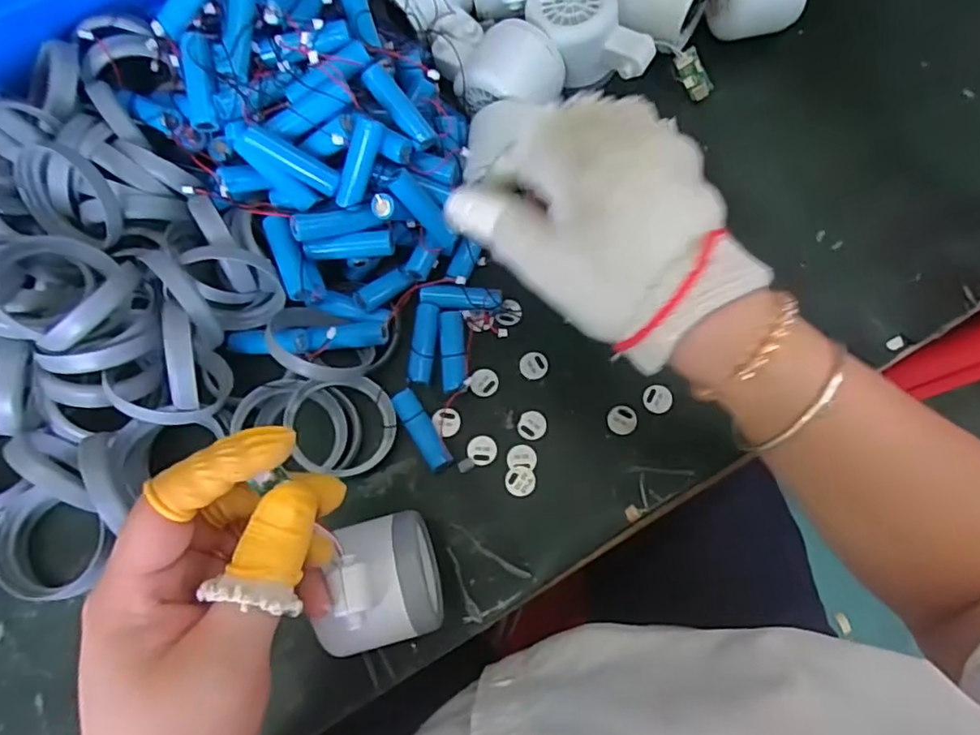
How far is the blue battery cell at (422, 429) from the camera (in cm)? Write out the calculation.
Opposite edges: (398, 392), (444, 467)
Physical span ≈ 4.9 cm
Span in the image = sqrt((444 - 398)^2 + (467 - 392)^2) = 88 px
Focal length ≈ 610 px
Depth = focal length * physical span / span in the image = 610 * 4.9 / 88 = 34.0 cm
